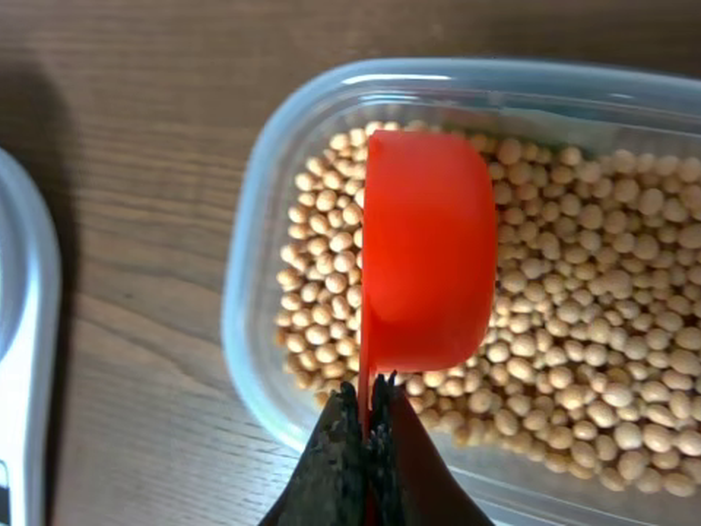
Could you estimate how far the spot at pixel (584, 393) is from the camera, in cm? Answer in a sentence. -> That's 13.5cm.
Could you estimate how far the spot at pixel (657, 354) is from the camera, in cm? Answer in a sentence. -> That's 13.1cm.
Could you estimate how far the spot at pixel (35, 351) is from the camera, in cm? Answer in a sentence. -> That's 23.5cm.
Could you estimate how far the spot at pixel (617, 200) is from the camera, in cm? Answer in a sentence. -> That's 13.3cm.
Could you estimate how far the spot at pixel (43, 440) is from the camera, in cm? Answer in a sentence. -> That's 24.8cm.
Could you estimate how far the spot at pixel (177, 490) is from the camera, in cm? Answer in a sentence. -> That's 23.6cm.
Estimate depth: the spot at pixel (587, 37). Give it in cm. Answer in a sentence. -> It's roughly 17.5cm from the lens.
